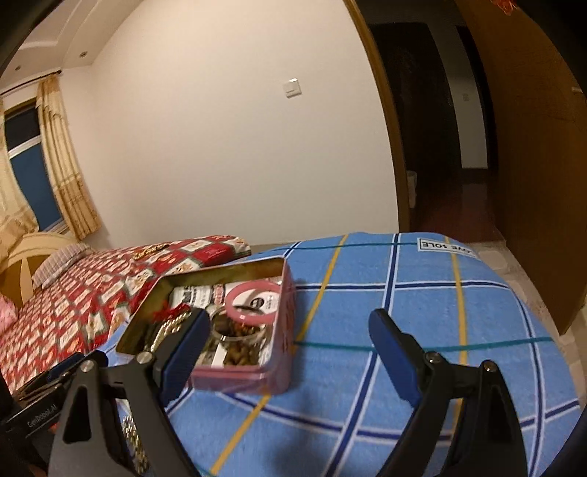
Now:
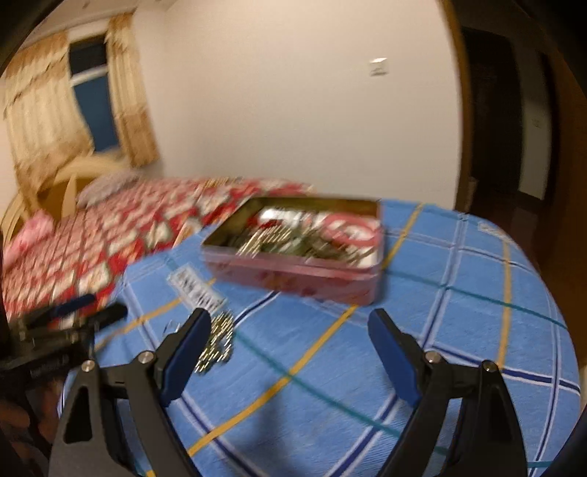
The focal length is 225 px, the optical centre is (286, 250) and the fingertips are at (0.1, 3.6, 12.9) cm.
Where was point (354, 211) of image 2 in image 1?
[263, 274]
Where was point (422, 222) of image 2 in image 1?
[346, 263]
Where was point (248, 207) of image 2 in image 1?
[158, 290]
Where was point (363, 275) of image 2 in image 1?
[259, 374]
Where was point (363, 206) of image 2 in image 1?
[270, 266]
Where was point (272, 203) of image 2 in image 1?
[181, 282]
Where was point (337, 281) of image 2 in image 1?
[237, 380]
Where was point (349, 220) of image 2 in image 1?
[257, 288]
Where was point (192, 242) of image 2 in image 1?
[115, 340]
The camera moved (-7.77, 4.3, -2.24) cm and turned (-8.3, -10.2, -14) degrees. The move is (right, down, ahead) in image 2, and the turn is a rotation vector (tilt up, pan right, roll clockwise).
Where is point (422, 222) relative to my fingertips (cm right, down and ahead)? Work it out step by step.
In image 1: (346, 263)
Lens distortion: too large to triangulate
Depth by eye ≈ 28.6 cm
Right of the camera ≈ 20.0 cm
Down from the camera ≈ -4.1 cm
Offset = (right, down, depth) − fingertips = (20.0, -4.1, 28.6) − (0.1, 3.6, 12.9) = (19.9, -7.7, 15.7) cm
Between the fingers? no
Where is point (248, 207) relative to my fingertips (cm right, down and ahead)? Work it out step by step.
In image 1: (158, 290)
Lens distortion: too large to triangulate
Depth by eye ≈ 34.1 cm
Right of the camera ≈ -6.0 cm
Down from the camera ≈ -6.7 cm
Offset = (right, down, depth) − fingertips = (-6.0, -6.7, 34.1) − (0.1, 3.6, 12.9) = (-6.1, -10.3, 21.2) cm
Between the fingers? no
